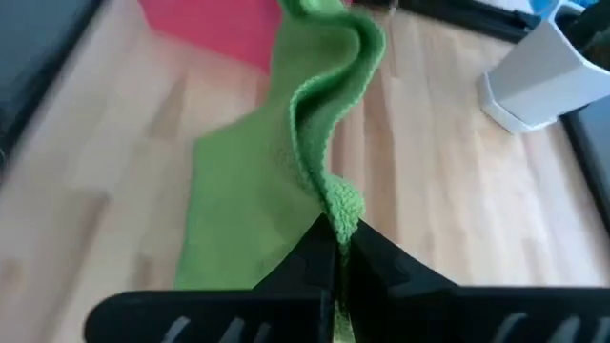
[request] I want to know how far the point at (39, 41) is from the camera. A rough figure will do.
[reply] 33 cm
[request] I want to know how far the point at (254, 295) is from the camera. A rough figure will do.
[reply] 4 cm
[request] I want to know how far the point at (180, 240) is from the camera. A rough figure will do.
[reply] 29 cm
